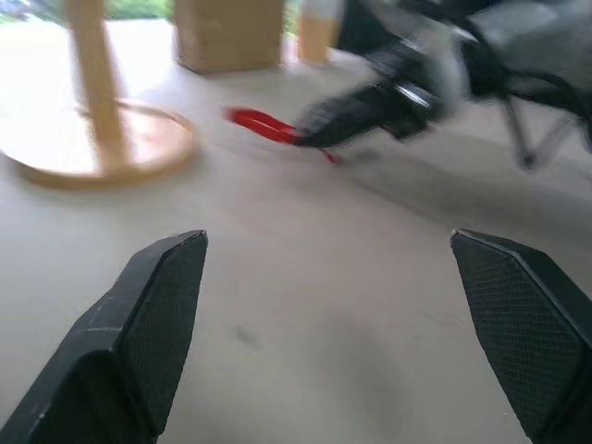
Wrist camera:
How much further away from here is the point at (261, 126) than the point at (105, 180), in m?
0.040

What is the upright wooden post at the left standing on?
The upright wooden post is standing on a round wooden base.

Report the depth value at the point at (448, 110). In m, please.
0.254

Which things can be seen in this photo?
In view are two dark gripper fingers, a wooden post on a round base, a brown box, a container with orange-brown contents, a black and grey robotic arm with cables, and a red item at the arm's tip.

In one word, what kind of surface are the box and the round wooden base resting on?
Table

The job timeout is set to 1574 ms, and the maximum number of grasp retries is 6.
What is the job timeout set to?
The job timeout is set to 1574 ms.

